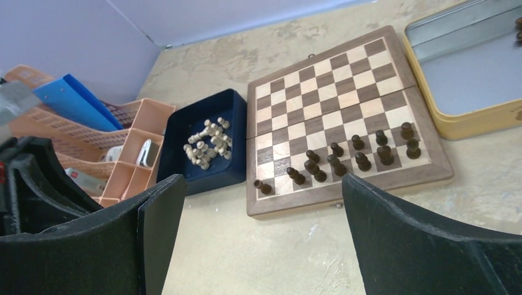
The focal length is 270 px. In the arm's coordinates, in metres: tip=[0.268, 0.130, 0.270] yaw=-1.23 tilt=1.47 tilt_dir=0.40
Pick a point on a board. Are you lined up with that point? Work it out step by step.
Board: pixel (345, 94)
Going straight down, the gripper lands at: (365, 255)
Error right in the image ~ 0.021 m (as if seen from straight overhead; perspective puts the point's pixel left of the landing spot)
Error up in the image ~ 0.242 m
Image right, in the arm's axes = (cos(yaw), sin(yaw)) = (cos(-1.23), sin(-1.23)) = (0.334, -0.942)
Image up, in the arm's axes = (-sin(yaw), cos(yaw)) = (0.942, 0.334)
Move = error right * image right + error up * image up = 0.021 * (0.334, -0.942) + 0.242 * (0.942, 0.334) = (0.235, 0.061) m
New position = tip + move = (0.268, 0.130) + (0.235, 0.061) = (0.503, 0.191) m
Length of the move = sqrt(0.235**2 + 0.061**2) = 0.243 m
Lined up (within 0.02 m)? 0.243 >= 0.02, so no
